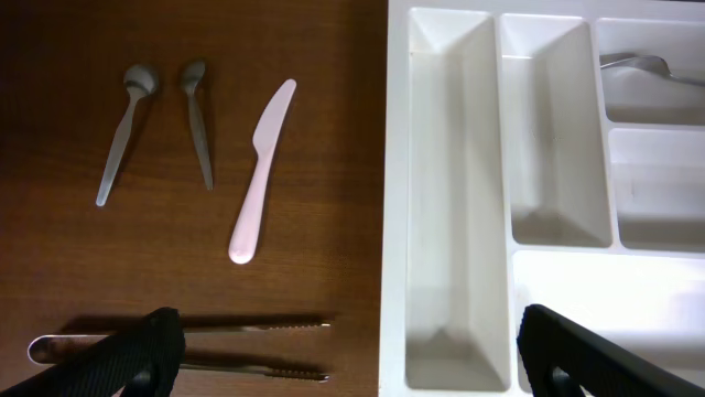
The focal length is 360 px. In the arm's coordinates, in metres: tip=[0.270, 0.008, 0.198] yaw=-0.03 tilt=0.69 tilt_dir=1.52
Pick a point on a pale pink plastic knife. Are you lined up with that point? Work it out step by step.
Pale pink plastic knife: pixel (246, 233)
Going straight down, the gripper lands at: (346, 298)
Offset right in the picture: about -0.086 m
Offset up in the picture: about 0.052 m
Picture right, in the arm's axes = (cos(yaw), sin(yaw)) = (cos(-0.03), sin(-0.03)) = (1.000, -0.030)
Picture up, in the arm's axes = (-sin(yaw), cos(yaw)) = (0.030, 1.000)
Move = offset right * picture right + offset up * picture up = -0.086 * (1.000, -0.030) + 0.052 * (0.030, 1.000) = (-0.084, 0.055) m
Target = tip + move = (0.270, 0.008) + (-0.084, 0.055) = (0.186, 0.063) m
Length of the move = sqrt((-0.084)^2 + 0.055^2) = 0.100 m
Lined up (within 0.02 m)? 0.100 >= 0.02, so no
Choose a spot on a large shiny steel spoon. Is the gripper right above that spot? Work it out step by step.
Large shiny steel spoon: pixel (140, 81)
Going straight down, the gripper lands at: (346, 298)
Offset right in the picture: about -0.192 m
Offset up in the picture: about 0.189 m
Picture right, in the arm's axes = (cos(yaw), sin(yaw)) = (cos(-0.03), sin(-0.03)) = (1.000, -0.030)
Picture up, in the arm's axes = (-sin(yaw), cos(yaw)) = (0.030, 1.000)
Move = offset right * picture right + offset up * picture up = -0.192 * (1.000, -0.030) + 0.189 * (0.030, 1.000) = (-0.186, 0.195) m
Target = tip + move = (0.270, 0.008) + (-0.186, 0.195) = (0.084, 0.203) m
Length of the move = sqrt((-0.186)^2 + 0.195^2) = 0.269 m
Lined up (within 0.02 m)? 0.269 >= 0.02, so no
